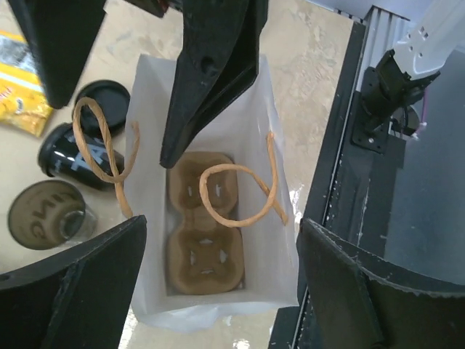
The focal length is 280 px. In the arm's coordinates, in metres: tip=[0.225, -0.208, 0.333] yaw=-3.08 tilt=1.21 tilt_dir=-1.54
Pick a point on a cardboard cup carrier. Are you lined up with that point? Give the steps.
Cardboard cup carrier: pixel (202, 233)
Spot straight below the gripper: (209, 263)
Error right in the image ≈ -0.013 m
Error up in the image ≈ 0.042 m
Image right, in the arm's axes = (cos(yaw), sin(yaw)) = (cos(-3.08), sin(-3.08)) = (-0.998, -0.062)
Image up, in the arm's axes = (-sin(yaw), cos(yaw)) = (0.062, -0.998)
Move = error right × image right + error up × image up = -0.013 × (-0.998, -0.062) + 0.042 × (0.062, -0.998) = (0.016, -0.041) m
Target = tip + move = (0.225, -0.208) + (0.016, -0.041) = (0.241, -0.249) m
Length of the move = √(0.016² + (-0.041)²) = 0.044 m
Lined up (within 0.02 m)? 0.044 ≥ 0.02, so no
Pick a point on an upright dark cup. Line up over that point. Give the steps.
Upright dark cup: pixel (47, 214)
Spot straight below the gripper: (209, 263)
Error right in the image ≈ -0.241 m
Error up in the image ≈ 0.063 m
Image right, in the arm's axes = (cos(yaw), sin(yaw)) = (cos(-3.08), sin(-3.08)) = (-0.998, -0.062)
Image up, in the arm's axes = (-sin(yaw), cos(yaw)) = (0.062, -0.998)
Move = error right × image right + error up × image up = -0.241 × (-0.998, -0.062) + 0.063 × (0.062, -0.998) = (0.244, -0.048) m
Target = tip + move = (0.225, -0.208) + (0.244, -0.048) = (0.469, -0.256) m
Length of the move = √(0.244² + (-0.048)²) = 0.249 m
Lined up before moving (within 0.02 m)? 0.249 ≥ 0.02, so no
